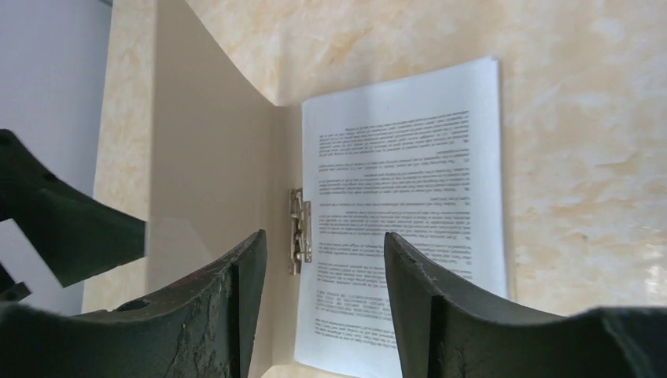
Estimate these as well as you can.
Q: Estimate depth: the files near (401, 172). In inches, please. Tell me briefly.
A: I'd say 13.4 inches.
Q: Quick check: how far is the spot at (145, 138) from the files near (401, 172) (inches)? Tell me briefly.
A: approx 18.4 inches
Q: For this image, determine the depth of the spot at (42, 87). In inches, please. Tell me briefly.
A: I'd estimate 24.6 inches.
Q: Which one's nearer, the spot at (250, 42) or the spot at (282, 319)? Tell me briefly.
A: Looks like the spot at (282, 319).
